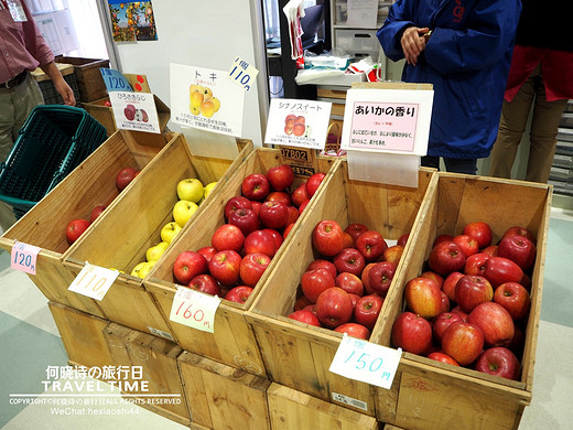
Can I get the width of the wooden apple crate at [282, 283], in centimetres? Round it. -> about 29 centimetres
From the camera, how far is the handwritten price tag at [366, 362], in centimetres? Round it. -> about 121 centimetres
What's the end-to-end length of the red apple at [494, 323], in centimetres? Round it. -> about 11 centimetres
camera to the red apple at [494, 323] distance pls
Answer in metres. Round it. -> about 1.33 metres
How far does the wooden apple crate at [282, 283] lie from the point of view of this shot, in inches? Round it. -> about 59 inches
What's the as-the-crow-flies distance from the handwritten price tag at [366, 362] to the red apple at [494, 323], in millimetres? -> about 326 millimetres
